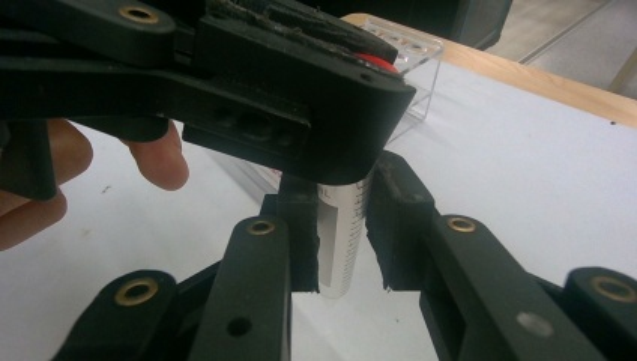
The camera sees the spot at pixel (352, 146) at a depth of 7.3 cm.
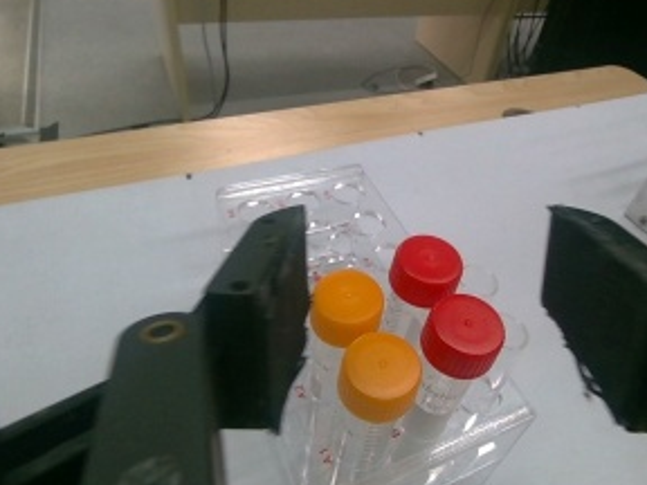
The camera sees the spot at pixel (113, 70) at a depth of 188.4 cm.
